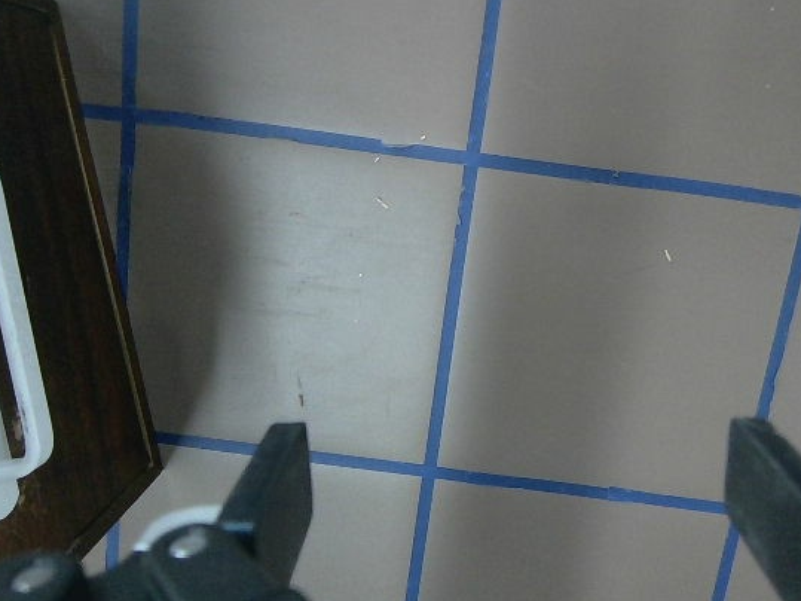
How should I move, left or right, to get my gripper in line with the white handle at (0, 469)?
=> I'm going with left.
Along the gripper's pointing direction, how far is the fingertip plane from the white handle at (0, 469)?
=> Approx. 163mm.
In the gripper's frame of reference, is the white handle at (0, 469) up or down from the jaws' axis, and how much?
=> Shift 97mm down.
